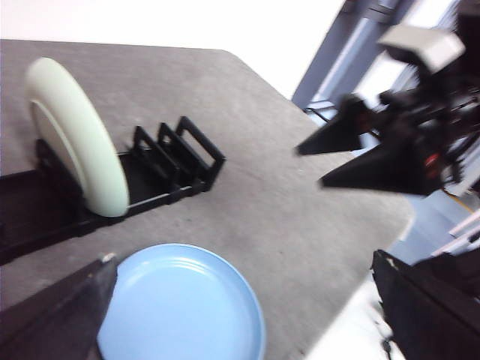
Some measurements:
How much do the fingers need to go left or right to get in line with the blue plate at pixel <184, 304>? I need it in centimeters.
left by 7.9
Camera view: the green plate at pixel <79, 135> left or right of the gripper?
left
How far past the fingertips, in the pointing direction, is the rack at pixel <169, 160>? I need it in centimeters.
39.2
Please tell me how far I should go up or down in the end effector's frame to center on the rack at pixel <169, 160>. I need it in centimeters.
down by 8.3
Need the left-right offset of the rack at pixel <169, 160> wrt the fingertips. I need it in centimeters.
left by 11.8
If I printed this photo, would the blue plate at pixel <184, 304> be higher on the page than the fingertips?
no
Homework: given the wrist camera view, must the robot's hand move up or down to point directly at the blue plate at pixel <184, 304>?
down
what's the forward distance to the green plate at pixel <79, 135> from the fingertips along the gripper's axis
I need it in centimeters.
22.0
